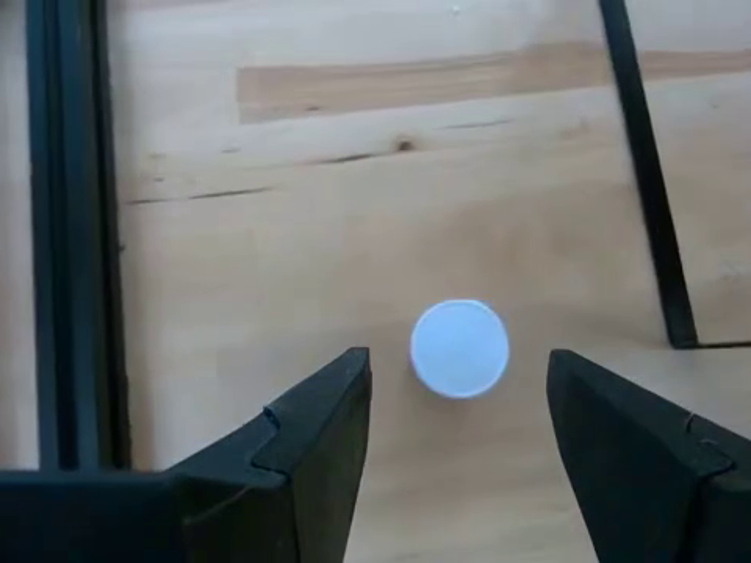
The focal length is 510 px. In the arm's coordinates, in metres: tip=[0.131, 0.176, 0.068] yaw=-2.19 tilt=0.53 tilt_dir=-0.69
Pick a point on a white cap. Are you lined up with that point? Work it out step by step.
White cap: at (459, 346)
Spot straight below the gripper: (457, 375)
Gap right in the picture ~ 0.000 m
Gap up in the picture ~ 0.007 m
Picture right, in the arm's axes = (cos(yaw), sin(yaw)) = (cos(-2.19), sin(-2.19)) = (-0.580, -0.814)
Picture up, in the arm's axes = (-sin(yaw), cos(yaw)) = (0.814, -0.580)
Move = gap right * picture right + gap up * picture up = 0.000 * (-0.580, -0.814) + 0.007 * (0.814, -0.580) = (0.006, -0.004) m
Target = tip + move = (0.131, 0.176) + (0.006, -0.004) = (0.137, 0.172) m
Distance to move = sqrt(0.006**2 + (-0.004)**2) = 0.007 m
Lined up (within 0.02 m)? 0.007 < 0.02, so yes
